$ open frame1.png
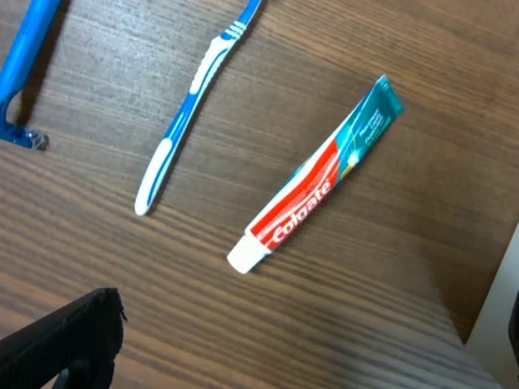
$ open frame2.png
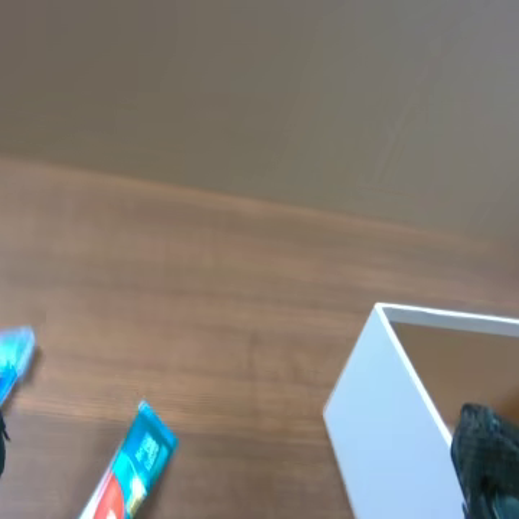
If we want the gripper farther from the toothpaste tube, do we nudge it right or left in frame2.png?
Right.
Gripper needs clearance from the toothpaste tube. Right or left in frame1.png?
Left.
